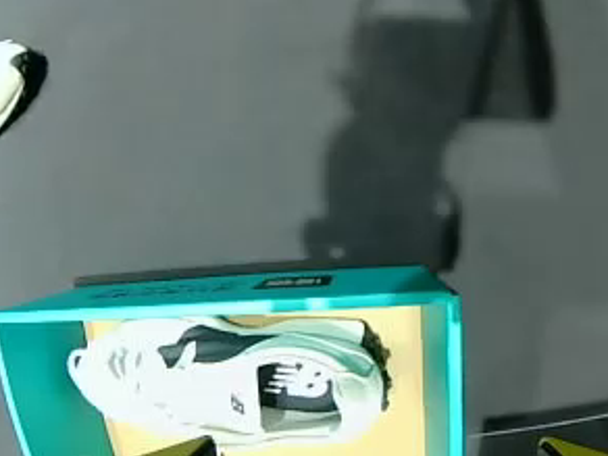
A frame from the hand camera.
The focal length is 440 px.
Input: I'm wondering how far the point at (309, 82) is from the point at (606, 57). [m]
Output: about 0.306 meters
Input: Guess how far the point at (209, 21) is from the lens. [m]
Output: about 0.414 meters
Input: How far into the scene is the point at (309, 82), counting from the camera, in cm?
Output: about 40.0 centimeters
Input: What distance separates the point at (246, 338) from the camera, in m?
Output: about 0.342 meters
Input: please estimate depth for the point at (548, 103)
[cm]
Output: about 36.7 centimeters
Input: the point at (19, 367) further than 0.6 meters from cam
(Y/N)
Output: N
